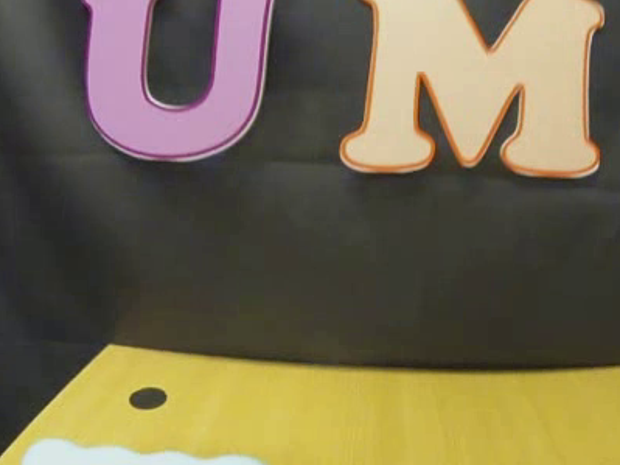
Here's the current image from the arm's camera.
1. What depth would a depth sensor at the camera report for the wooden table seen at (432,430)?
roughly 56.3 centimeters
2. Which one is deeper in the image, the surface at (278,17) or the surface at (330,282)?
the surface at (330,282)
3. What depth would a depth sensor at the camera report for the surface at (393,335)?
roughly 66.8 centimeters
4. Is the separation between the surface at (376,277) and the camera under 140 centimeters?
yep
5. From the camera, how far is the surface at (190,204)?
roughly 64.9 centimeters
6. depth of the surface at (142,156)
roughly 62.5 centimeters
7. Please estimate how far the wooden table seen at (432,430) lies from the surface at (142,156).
roughly 54.2 centimeters
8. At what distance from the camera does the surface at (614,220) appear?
roughly 57.9 centimeters
